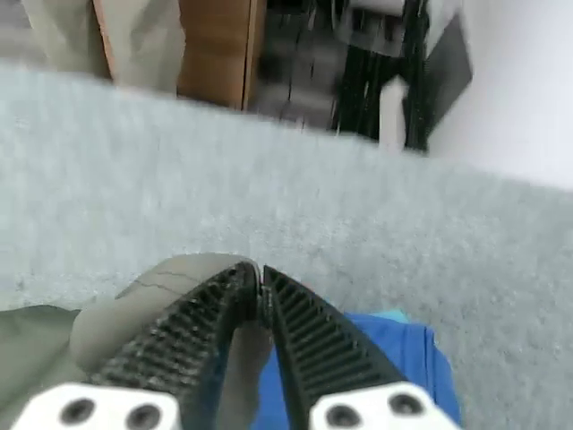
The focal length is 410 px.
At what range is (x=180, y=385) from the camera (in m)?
0.082

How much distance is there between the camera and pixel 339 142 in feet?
1.473

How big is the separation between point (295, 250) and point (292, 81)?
100.6 centimetres

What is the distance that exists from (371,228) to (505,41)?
0.625m

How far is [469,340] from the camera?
1.234 feet

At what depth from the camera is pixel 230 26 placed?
1.036 meters

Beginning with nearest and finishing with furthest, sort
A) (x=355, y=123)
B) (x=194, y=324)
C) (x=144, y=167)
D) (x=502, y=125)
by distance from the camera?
(x=194, y=324) < (x=144, y=167) < (x=502, y=125) < (x=355, y=123)

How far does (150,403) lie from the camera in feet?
0.238

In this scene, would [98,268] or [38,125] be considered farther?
[38,125]

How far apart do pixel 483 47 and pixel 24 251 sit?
92.0 centimetres

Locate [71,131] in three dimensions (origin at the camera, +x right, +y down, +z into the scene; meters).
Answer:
(-0.217, -0.081, 0.420)

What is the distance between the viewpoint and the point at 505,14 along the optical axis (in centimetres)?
81.3

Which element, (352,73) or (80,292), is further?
(352,73)

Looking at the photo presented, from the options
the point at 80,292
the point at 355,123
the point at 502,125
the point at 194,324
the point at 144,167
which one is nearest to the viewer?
the point at 194,324

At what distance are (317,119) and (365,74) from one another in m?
0.210

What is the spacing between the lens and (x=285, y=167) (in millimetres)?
430

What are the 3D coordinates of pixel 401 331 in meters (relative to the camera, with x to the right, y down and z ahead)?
(0.089, 0.091, 0.304)

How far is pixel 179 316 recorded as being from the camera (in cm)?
10.1

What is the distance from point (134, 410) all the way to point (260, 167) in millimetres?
364

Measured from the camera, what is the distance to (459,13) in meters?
1.023

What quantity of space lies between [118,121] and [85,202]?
96mm

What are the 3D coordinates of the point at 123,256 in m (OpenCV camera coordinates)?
(-0.145, 0.042, 0.372)

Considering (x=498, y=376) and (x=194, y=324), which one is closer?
(x=194, y=324)
